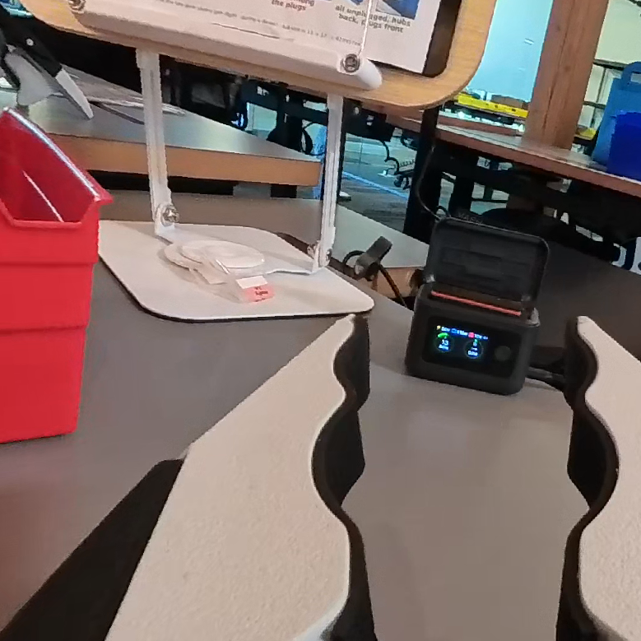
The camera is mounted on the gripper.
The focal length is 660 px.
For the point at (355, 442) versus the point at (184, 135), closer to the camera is the point at (355, 442).
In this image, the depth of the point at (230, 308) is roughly 46.4 cm.
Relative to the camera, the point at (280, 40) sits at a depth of 45.8 cm.
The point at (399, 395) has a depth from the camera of 37.7 cm.
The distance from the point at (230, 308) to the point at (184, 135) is 49.8 cm.
